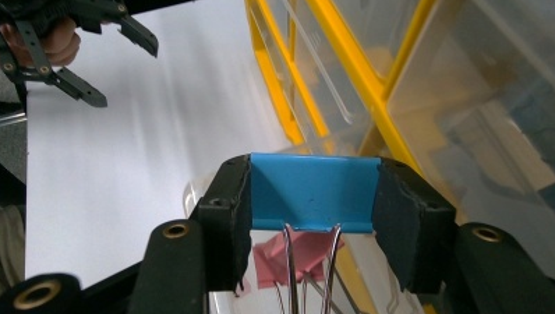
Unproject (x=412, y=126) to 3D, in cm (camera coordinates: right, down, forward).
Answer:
(5.4, -1.2, 11.9)

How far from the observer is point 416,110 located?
11.5cm

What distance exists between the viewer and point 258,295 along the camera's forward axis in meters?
0.297

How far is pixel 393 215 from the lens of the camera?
8.1 cm

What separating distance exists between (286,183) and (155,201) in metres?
0.289

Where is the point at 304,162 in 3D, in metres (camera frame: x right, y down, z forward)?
(0.008, 0.002, 0.093)

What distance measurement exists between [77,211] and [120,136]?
0.101 meters

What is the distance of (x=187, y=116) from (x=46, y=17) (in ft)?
0.554

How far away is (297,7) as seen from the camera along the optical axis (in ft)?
0.648

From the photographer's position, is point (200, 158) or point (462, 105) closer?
point (462, 105)

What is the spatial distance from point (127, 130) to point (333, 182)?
0.362 metres

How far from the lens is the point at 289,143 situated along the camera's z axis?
0.372m

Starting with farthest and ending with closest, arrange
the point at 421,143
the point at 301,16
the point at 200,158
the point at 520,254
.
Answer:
the point at 200,158
the point at 301,16
the point at 421,143
the point at 520,254

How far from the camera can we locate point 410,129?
0.121 m

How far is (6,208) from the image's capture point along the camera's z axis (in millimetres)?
454

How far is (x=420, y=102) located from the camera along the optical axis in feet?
0.366

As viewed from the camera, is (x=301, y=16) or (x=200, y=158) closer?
(x=301, y=16)

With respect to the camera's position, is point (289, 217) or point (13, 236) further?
point (13, 236)

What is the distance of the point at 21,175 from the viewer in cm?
106.5

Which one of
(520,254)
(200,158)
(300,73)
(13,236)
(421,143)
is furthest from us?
(13,236)

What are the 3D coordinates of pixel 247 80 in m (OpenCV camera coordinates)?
(-0.041, -0.106, 0.420)

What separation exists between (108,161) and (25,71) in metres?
0.143

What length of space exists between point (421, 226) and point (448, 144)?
0.165 feet
